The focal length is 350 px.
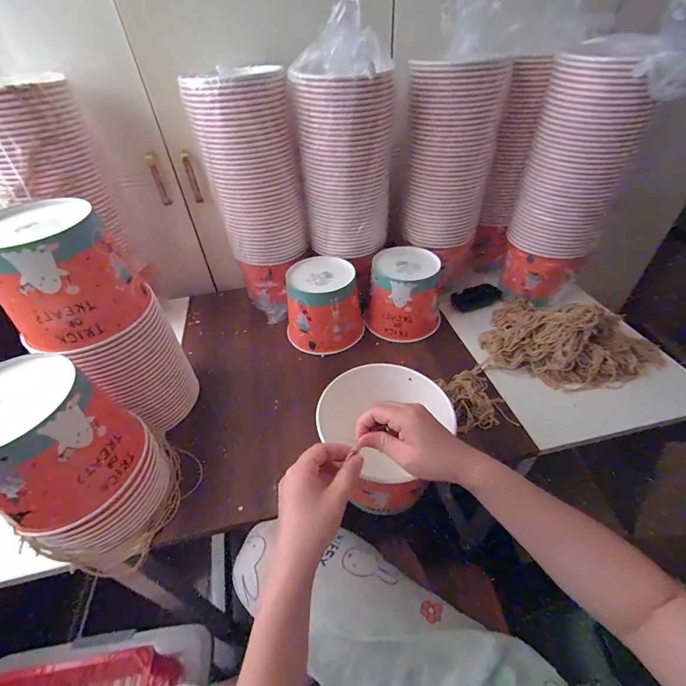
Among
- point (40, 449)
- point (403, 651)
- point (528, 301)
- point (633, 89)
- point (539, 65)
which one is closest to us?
point (40, 449)

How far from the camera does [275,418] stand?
603 mm

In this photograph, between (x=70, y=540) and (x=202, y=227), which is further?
(x=202, y=227)

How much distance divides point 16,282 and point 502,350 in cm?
72.0

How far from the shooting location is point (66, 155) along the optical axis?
0.56 meters

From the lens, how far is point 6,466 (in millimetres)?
334

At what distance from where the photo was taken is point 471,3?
0.54m

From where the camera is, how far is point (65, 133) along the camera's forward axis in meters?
0.55

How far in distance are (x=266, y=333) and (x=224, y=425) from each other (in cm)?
24.5

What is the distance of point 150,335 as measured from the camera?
0.53 metres

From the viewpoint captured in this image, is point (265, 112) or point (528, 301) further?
point (528, 301)

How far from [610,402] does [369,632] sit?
56.5 cm

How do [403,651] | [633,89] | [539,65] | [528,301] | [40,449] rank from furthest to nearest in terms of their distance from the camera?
[528,301], [539,65], [633,89], [403,651], [40,449]

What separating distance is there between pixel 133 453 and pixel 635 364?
849 millimetres

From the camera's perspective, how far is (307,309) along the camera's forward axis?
0.66m

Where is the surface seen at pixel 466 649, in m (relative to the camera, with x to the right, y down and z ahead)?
(0.141, 0.349, 0.398)

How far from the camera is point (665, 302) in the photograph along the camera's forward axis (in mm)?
727

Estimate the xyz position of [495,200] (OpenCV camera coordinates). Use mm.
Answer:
(336, -315, 773)

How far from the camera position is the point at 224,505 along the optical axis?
50.1cm

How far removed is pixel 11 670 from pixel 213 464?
683 mm

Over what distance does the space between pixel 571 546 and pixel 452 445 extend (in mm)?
143

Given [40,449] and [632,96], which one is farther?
[632,96]

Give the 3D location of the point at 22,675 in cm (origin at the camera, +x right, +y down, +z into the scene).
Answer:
(-63.3, 65.7, 69.2)
